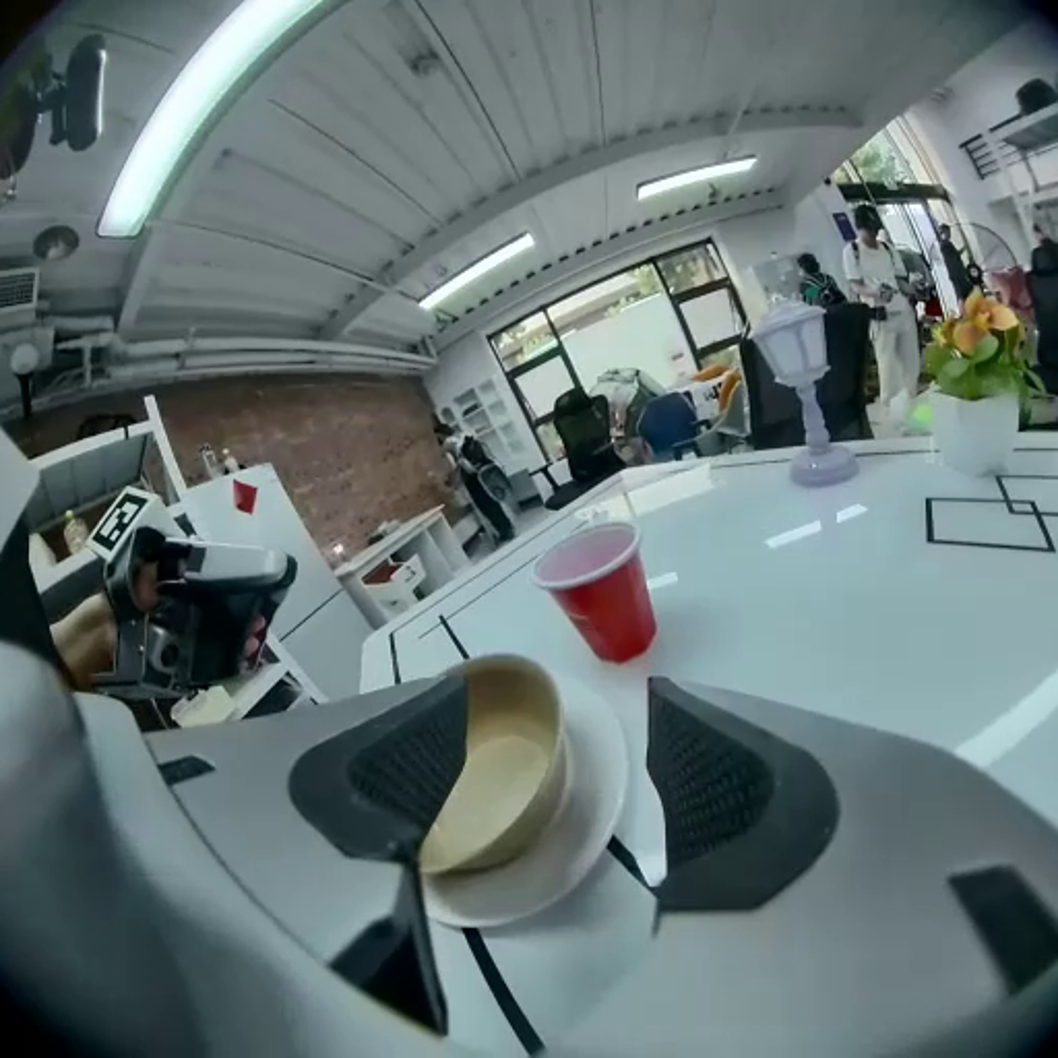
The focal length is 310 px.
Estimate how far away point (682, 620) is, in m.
0.20
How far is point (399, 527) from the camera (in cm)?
268.0
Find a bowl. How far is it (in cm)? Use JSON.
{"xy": [501, 802], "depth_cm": 12.7}
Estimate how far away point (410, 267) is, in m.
2.06
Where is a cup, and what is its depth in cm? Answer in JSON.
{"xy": [594, 575], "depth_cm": 15.7}
